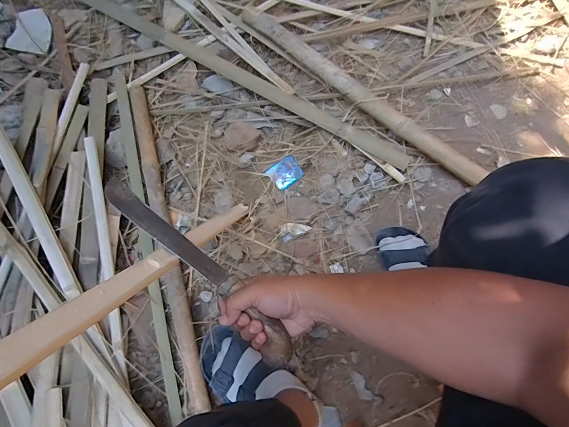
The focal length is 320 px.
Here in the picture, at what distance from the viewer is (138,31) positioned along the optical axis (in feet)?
2.455

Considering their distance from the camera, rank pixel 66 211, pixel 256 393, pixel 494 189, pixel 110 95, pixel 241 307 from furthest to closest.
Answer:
pixel 110 95 > pixel 66 211 > pixel 256 393 > pixel 241 307 > pixel 494 189

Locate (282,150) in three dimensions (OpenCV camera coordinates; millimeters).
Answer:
(-4, -148, 743)

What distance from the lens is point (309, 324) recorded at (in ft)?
1.315

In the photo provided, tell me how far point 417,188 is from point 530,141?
28.1cm

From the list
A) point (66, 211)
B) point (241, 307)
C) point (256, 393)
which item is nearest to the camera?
point (241, 307)

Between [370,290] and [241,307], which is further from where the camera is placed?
[241,307]

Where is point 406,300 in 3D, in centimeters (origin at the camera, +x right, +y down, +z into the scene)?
(11.1, 8.0, 29.2)

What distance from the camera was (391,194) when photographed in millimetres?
732

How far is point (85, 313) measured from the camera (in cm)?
28.3

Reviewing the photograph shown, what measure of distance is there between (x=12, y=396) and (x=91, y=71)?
68.9 cm

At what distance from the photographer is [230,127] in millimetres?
738

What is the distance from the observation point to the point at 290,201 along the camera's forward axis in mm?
742

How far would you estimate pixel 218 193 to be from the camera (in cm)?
72.5

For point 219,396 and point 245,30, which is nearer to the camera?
point 219,396

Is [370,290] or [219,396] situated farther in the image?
[219,396]

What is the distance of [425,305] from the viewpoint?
27.9 cm

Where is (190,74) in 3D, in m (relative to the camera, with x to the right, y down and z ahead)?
(-0.227, -0.337, 0.775)

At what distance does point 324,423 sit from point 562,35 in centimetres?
102.2

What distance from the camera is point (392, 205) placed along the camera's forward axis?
2.389ft

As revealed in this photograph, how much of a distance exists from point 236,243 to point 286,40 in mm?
463

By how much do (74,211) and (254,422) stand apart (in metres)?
0.573

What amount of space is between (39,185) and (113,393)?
1.404ft
